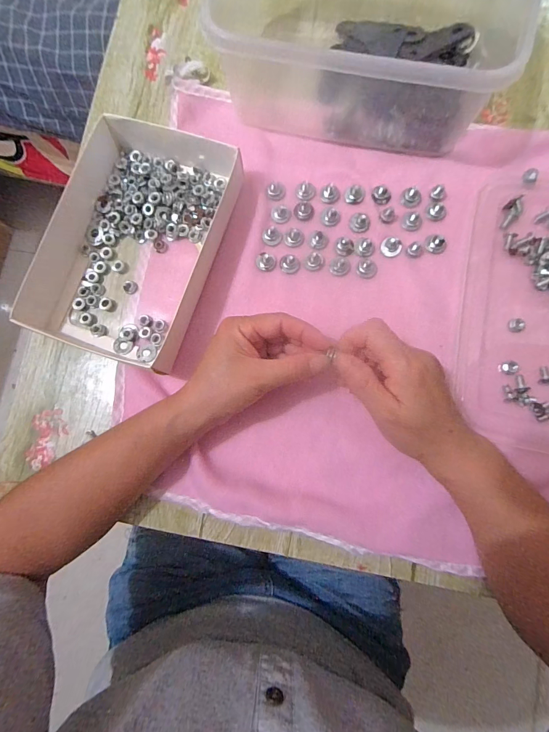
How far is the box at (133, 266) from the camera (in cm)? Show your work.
Edge pixels: (173, 129), (87, 350)
Actual size ≈ 21.9 cm
Size in pixels = √((173 - 87)² + (350 - 129)²) = 237 px
Focal length ≈ 340 px
Depth = focal length × actual size / size in pixels = 340 × 21.9 / 237 = 31.4 cm
